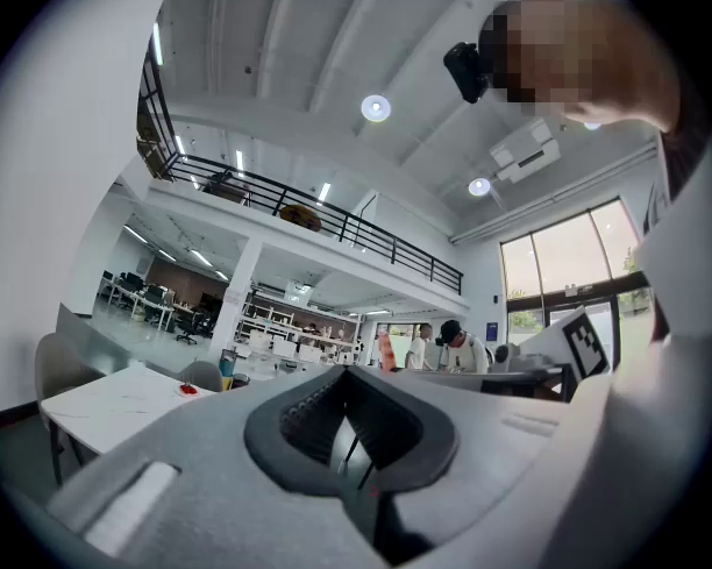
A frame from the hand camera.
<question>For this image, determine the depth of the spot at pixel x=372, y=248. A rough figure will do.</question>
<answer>From the viewpoint of this photo, the spot at pixel x=372, y=248 is 389 centimetres away.</answer>
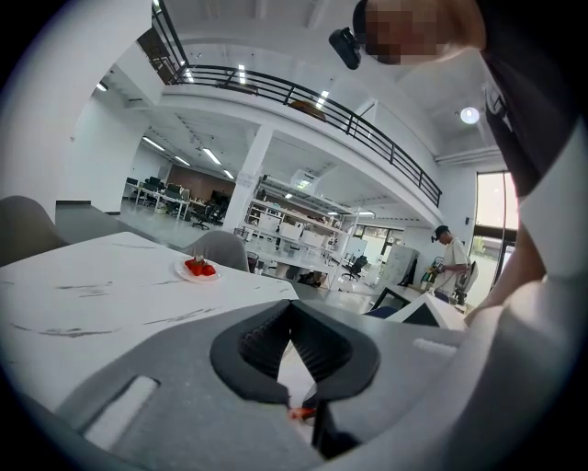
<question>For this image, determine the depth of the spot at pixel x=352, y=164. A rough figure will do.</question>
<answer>From the viewpoint of this photo, the spot at pixel x=352, y=164 is 229 centimetres away.</answer>
